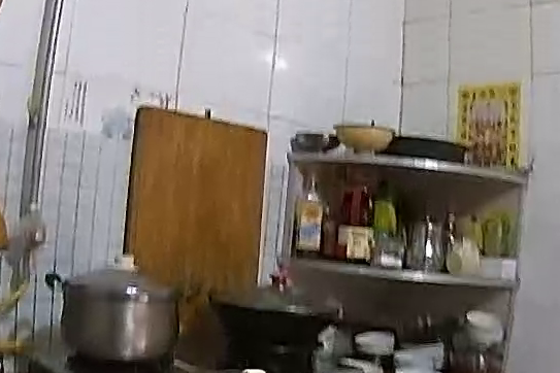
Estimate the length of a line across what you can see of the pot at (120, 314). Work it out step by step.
True span ~ 24.1 cm
Edges: (61, 328), (177, 300)
Apparent span = sqrt((177 - 61)**2 + (328 - 300)**2) = 119 px
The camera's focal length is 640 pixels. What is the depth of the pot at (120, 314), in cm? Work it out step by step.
Depth = focal length * true span / apparent span = 640 * 24.1 / 119 = 129.6 cm
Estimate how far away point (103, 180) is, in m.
1.561
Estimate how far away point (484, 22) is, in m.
1.985
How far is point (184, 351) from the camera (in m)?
1.455
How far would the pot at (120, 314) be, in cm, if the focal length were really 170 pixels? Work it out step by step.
Depth = focal length * true span / apparent span = 170 * 24.1 / 119 = 34.4 cm
